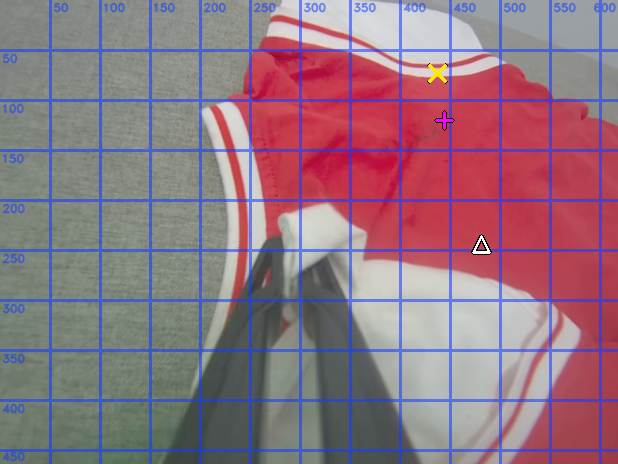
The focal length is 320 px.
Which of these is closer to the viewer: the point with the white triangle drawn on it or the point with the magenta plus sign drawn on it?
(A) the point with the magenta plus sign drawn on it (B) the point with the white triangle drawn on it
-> (B)
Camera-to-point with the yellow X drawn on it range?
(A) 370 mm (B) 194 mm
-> (B)
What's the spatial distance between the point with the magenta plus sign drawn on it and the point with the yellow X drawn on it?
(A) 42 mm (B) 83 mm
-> (A)
